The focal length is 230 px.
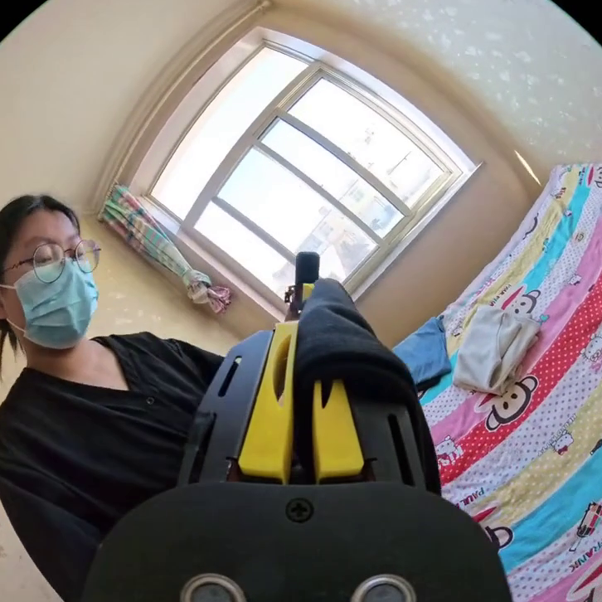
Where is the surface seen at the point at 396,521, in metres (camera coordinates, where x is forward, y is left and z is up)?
(0.034, -0.022, -0.049)

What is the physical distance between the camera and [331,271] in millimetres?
1901

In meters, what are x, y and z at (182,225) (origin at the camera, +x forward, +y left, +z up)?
(1.923, 1.072, 0.706)

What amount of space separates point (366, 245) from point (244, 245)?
3.299ft

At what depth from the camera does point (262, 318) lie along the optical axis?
1838mm

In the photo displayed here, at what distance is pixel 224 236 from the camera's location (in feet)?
6.330

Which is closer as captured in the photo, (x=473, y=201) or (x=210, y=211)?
(x=473, y=201)

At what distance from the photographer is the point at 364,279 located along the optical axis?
1.755 m

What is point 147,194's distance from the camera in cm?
194.2

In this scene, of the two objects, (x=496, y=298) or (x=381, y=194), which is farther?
(x=381, y=194)

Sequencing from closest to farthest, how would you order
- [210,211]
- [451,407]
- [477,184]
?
[451,407] → [477,184] → [210,211]

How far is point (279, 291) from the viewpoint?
198.1cm

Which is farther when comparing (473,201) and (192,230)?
(192,230)

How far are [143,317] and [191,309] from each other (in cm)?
44.4

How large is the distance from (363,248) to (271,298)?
33.83 inches

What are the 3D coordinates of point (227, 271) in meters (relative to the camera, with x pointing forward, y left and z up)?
(1.900, 0.613, 0.256)

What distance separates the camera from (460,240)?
4.539 feet

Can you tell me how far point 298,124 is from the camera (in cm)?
160.3

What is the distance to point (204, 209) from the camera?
1870mm

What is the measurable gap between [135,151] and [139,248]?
939 millimetres

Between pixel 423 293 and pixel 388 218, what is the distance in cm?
64.4

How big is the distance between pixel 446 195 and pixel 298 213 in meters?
1.125

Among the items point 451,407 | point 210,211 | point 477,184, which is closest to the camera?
point 451,407
